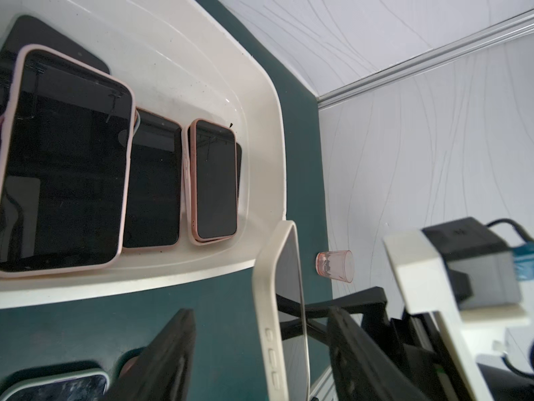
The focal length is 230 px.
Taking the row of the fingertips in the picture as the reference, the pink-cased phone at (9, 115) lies above it.
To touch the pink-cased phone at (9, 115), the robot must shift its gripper 16.7 cm left, 6.5 cm up and 9.2 cm forward.
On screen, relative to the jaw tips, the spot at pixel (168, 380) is lower.
